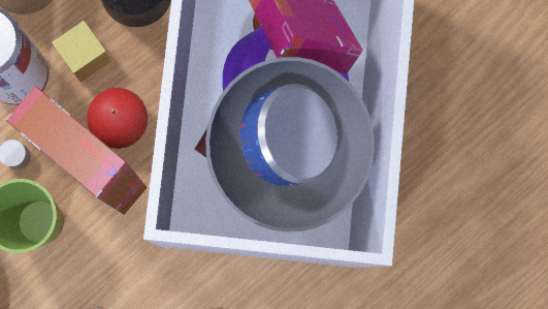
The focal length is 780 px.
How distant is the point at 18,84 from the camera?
73.1cm

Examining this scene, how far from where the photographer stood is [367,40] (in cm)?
82.6

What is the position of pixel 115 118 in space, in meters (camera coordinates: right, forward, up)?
(-0.153, 0.747, 0.035)

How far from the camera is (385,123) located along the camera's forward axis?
680mm

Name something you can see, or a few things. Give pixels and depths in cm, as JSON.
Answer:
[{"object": "cylinder", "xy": [14, 154], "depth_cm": 76.7}, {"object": "bowl", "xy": [297, 198], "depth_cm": 70.2}, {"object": "can", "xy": [289, 135], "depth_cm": 65.6}]

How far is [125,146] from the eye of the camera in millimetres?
768

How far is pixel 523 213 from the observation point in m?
0.818

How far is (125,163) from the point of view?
613 millimetres

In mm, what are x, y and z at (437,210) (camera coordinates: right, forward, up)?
(167, 813, -57)

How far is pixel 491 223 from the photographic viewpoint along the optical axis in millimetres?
814

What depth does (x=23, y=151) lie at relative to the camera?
0.768m
